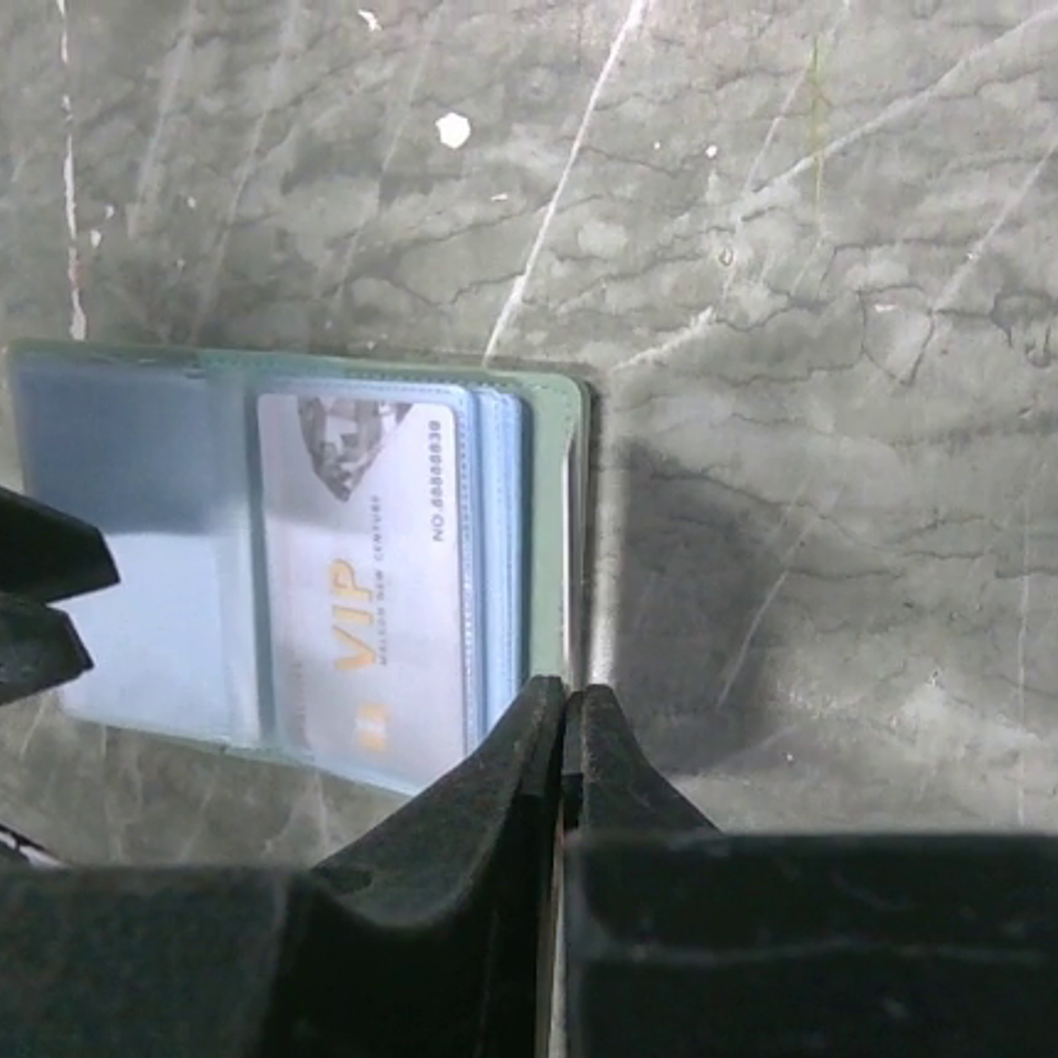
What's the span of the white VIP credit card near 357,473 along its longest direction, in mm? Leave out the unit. 88
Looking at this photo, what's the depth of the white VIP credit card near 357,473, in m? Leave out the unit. 0.207
